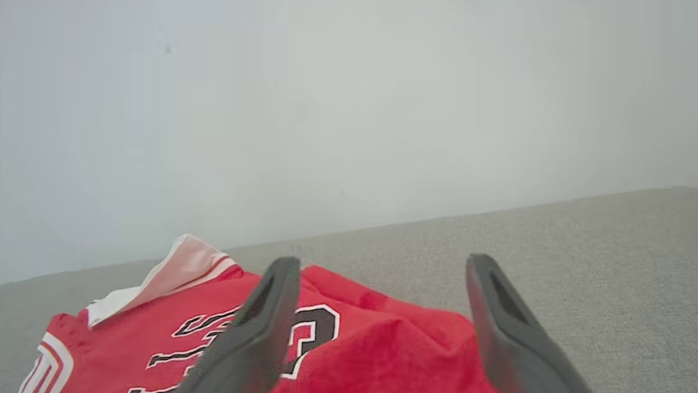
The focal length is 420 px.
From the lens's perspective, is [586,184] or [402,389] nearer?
[402,389]

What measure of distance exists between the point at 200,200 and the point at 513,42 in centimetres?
52.9

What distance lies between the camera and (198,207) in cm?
72.7

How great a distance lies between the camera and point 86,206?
769mm

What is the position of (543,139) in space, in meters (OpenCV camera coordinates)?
(0.276, -0.081, 0.577)

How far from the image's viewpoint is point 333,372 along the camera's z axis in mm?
235

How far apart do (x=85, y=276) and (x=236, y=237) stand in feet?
0.747

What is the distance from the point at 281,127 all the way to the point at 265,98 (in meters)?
0.045

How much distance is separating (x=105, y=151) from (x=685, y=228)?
79.6 centimetres

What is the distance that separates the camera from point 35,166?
0.759m

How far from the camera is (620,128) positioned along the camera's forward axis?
21.65 inches

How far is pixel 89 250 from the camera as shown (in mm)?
804

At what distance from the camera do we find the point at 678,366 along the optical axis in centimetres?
21.9

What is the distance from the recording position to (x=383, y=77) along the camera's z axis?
0.594 metres

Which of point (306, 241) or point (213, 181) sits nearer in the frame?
point (306, 241)

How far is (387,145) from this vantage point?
626mm

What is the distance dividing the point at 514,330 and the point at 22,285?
722 mm

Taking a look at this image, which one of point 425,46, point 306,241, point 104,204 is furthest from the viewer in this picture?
point 104,204

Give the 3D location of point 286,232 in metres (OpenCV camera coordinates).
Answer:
(-0.101, 0.061, 0.710)

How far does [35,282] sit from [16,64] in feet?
1.097

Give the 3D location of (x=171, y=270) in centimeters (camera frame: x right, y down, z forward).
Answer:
(-16.9, 7.1, 41.3)

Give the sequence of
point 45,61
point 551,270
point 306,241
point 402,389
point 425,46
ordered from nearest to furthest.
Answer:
point 402,389
point 551,270
point 306,241
point 425,46
point 45,61

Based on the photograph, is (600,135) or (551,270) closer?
(551,270)
